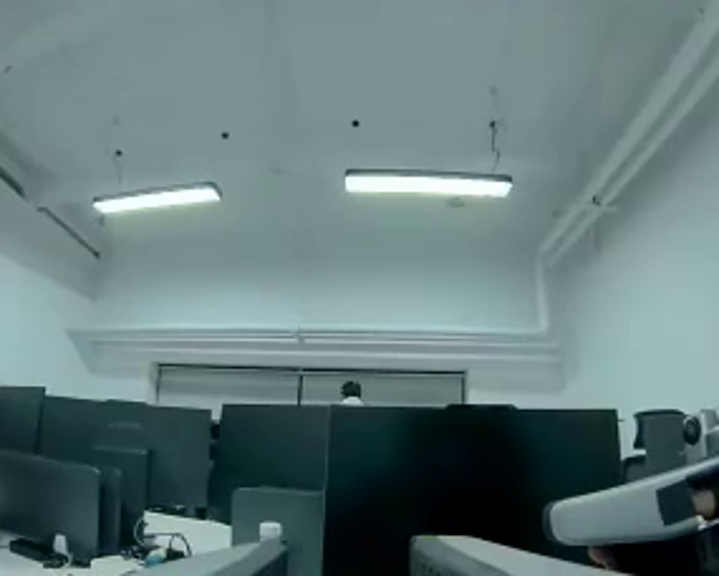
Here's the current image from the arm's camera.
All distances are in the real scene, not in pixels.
Q: What distance separates the spot at (309, 519) from the spot at (233, 408)?
A: 50.6cm
Q: depth of the spot at (233, 408)
A: Somewhere near 108.8cm.
Q: How far away from the viewer does the spot at (309, 519) sit?
A: The depth is 68.5cm.
Q: Next, the distance between the spot at (44, 402) and the spot at (485, 87).
A: approx 302.7cm
Q: What is the Euclidean distance between the spot at (16, 516) and the spot at (341, 6)?
A: Close to 282.6cm.
Q: Tell me the distance from the camera to the spot at (341, 6).
A: I'd say 209.4cm.
Q: More than 40cm between the camera and the spot at (16, 516)? Answer yes or no.
A: yes
Q: Need the farther of the spot at (485, 87) and the spot at (44, 402) from the camera.
A: That's the spot at (485, 87).
